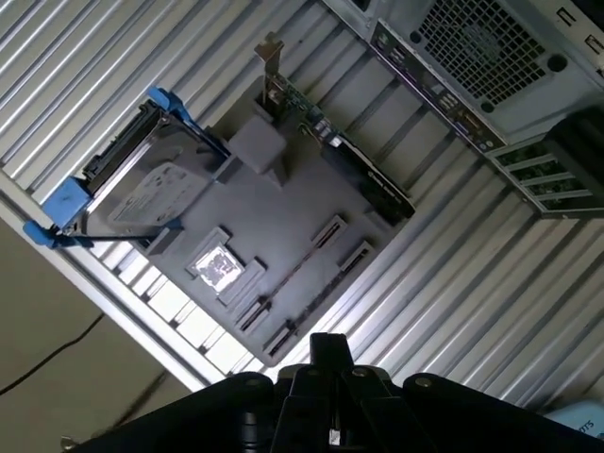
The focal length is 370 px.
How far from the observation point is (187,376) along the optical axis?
38.0 centimetres

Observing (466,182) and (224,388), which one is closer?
(224,388)

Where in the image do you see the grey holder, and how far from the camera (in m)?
(282, 208), 0.369 m

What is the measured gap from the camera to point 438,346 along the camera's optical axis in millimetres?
381

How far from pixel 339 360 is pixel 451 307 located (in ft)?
0.922

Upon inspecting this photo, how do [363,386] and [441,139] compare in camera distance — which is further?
[441,139]

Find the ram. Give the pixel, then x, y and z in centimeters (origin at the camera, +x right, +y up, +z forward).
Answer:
(292,269), at (-1.0, -3.9, 37.0)

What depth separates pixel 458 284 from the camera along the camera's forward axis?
37.9 cm

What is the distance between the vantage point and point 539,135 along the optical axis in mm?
281

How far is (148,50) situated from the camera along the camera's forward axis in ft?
1.223

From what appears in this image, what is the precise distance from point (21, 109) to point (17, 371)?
1.184 metres

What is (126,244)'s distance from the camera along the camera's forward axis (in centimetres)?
37.7

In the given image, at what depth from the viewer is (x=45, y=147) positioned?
0.375 meters

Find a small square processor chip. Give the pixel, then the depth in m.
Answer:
(220, 267), 0.359 m

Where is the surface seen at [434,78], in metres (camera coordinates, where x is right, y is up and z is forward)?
(0.116, 0.133, 0.325)

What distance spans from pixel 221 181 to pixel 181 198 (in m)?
0.043

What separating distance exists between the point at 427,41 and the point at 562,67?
0.347 feet

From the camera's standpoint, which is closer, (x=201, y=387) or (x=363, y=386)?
(x=363, y=386)

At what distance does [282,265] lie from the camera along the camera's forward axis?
37.0 centimetres

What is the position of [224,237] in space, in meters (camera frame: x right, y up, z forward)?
(-0.076, -0.007, 0.360)
